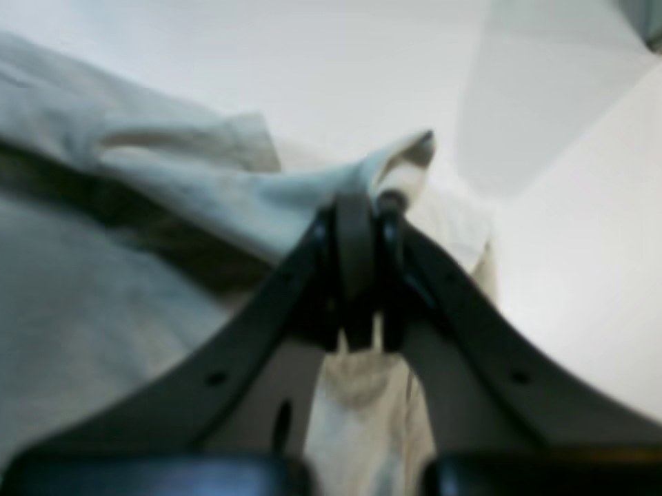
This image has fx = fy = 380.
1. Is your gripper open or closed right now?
It looks closed.
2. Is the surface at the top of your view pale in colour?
Yes, it's pale.
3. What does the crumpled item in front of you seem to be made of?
It seems to be made of soft fabric.
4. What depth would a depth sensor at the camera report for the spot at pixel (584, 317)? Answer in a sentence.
The depth is 10.3 inches.
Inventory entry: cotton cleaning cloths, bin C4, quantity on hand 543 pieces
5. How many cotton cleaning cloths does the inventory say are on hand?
543 pieces
